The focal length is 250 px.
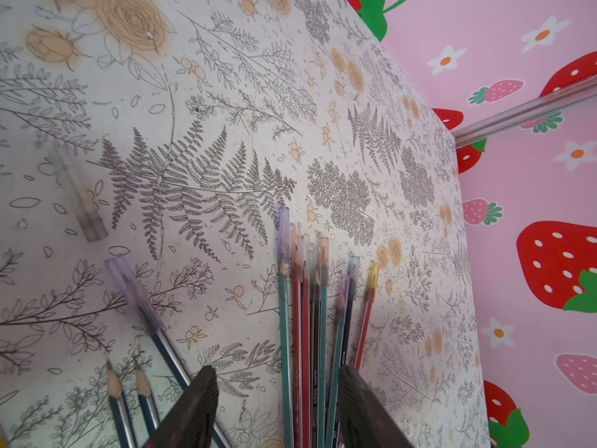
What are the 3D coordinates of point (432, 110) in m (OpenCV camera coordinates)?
(0.302, -0.240, 0.601)

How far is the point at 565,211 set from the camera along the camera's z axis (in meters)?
0.564

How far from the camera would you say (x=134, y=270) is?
138 mm

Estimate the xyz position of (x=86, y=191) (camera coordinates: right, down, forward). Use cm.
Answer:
(-11.6, -1.7, 12.9)

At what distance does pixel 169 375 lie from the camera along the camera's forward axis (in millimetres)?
141

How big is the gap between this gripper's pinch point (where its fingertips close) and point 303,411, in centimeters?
14.4

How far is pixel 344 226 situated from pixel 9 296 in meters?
0.263

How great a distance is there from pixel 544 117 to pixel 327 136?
0.631 m

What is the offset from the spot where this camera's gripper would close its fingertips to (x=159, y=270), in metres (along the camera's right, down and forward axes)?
(-0.079, -0.027, 0.054)

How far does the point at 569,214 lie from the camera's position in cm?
55.9

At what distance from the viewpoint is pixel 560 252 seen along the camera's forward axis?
0.556 metres

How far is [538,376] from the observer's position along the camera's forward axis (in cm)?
54.4

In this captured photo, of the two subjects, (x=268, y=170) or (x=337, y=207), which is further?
(x=337, y=207)

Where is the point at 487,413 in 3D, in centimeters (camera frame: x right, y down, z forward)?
(42.8, 40.3, 58.8)

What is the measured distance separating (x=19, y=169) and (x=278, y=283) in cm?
16.9

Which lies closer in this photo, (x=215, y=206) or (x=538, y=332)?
(x=215, y=206)

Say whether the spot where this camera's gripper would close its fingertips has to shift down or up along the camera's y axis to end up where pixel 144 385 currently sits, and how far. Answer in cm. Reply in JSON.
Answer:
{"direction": "down", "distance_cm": 3.1}

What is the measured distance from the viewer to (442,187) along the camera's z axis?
566mm

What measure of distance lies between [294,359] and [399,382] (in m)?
0.193

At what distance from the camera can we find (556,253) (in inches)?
22.04

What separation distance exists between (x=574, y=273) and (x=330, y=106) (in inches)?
23.65

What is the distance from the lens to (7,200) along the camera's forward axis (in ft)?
0.352

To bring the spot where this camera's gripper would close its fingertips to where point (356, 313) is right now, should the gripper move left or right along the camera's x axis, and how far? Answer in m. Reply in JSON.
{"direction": "right", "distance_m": 0.069}

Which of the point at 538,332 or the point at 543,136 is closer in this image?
the point at 538,332

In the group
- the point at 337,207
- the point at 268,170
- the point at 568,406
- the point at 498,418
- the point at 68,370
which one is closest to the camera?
the point at 68,370

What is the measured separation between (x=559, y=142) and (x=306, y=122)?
64.8 centimetres

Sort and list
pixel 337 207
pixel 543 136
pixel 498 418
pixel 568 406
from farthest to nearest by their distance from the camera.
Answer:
pixel 543 136 → pixel 498 418 → pixel 568 406 → pixel 337 207
